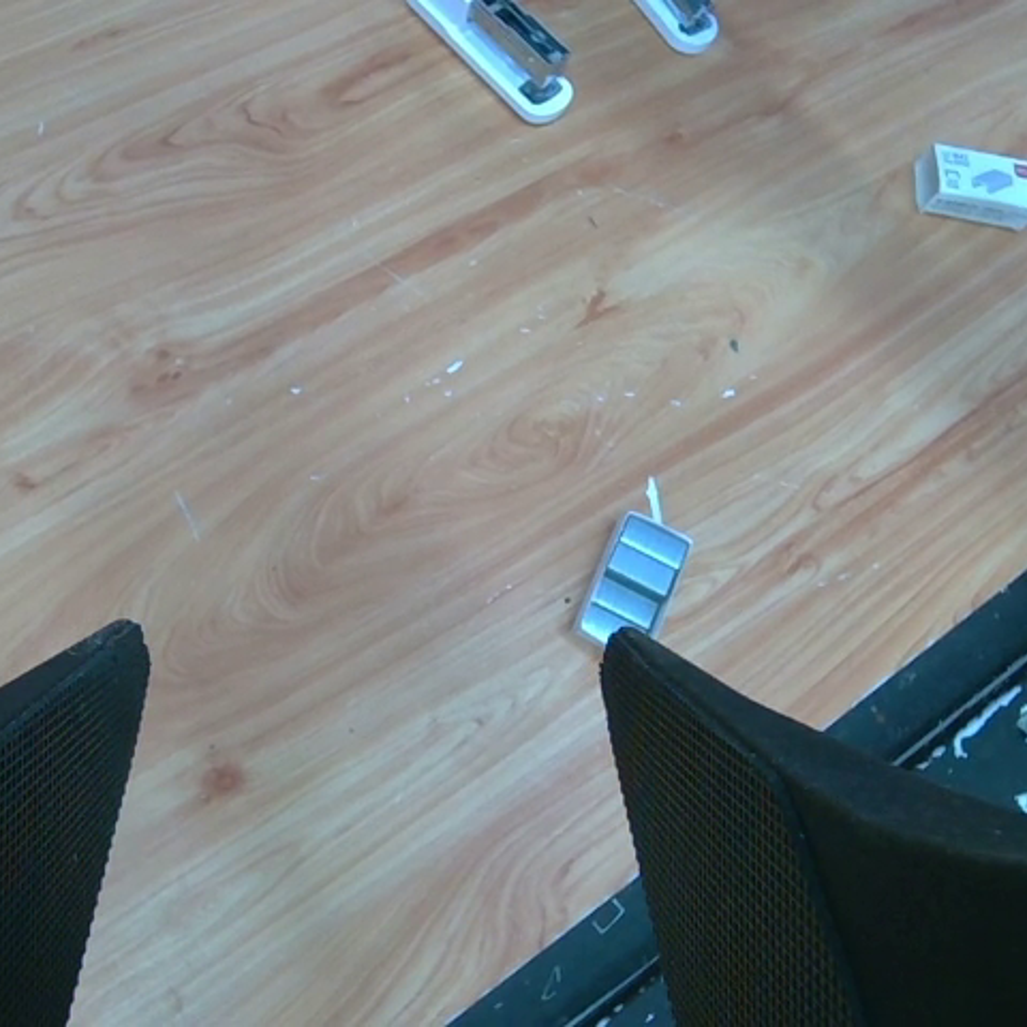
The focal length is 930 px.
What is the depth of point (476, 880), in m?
0.342
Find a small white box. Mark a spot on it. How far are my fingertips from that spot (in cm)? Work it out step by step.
Where the fingertips would meet: at (371, 638), depth ≈ 14.9 cm
Small white box: at (974, 187), depth ≈ 44.8 cm
Ahead = object depth - fingertip depth = 44.8 - 14.9 = 29.9 cm
Right of the fingertips ≈ 29.4 cm
Down from the fingertips ≈ -18.3 cm
Distance = sqrt(ahead^2 + right^2 + down^2) = sqrt(29.9^2 + 29.4^2 + (-18.3)^2) = 45.8 cm
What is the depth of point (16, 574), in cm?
35.7
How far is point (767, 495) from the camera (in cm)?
40.3
